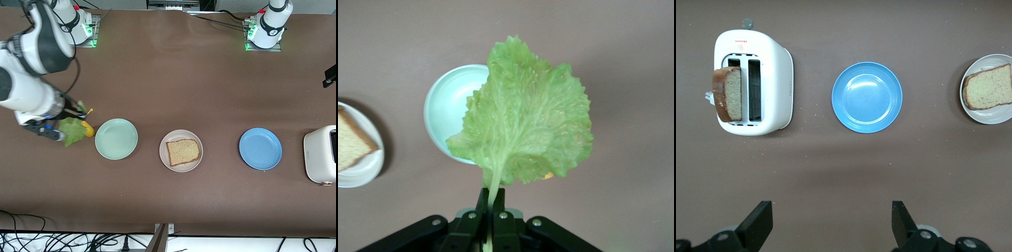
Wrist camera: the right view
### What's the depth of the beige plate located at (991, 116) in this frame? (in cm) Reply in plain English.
The range from the camera to the beige plate located at (991, 116) is 60.0 cm.

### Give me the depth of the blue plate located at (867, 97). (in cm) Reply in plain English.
From the viewpoint of this photo, the blue plate located at (867, 97) is 58.8 cm away.

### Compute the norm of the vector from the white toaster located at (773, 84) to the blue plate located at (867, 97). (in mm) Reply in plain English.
Measured point to point, the white toaster located at (773, 84) and the blue plate located at (867, 97) are 267 mm apart.

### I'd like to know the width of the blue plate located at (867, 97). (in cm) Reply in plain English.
The breadth of the blue plate located at (867, 97) is about 19.9 cm.

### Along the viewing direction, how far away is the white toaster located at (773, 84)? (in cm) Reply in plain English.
Looking through the camera, the white toaster located at (773, 84) is about 43.1 cm away.

